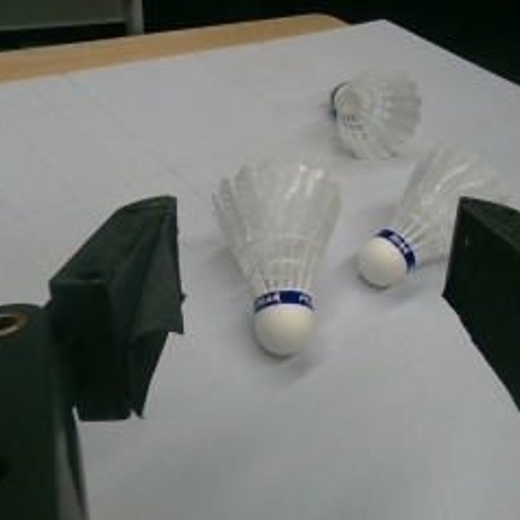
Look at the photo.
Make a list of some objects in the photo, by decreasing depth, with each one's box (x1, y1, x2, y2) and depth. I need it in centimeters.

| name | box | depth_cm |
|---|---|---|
| white shuttlecock | [330, 72, 422, 159] | 34.7 |
| white shuttlecock | [358, 146, 509, 286] | 23.9 |
| white shuttlecock | [214, 164, 341, 356] | 20.7 |

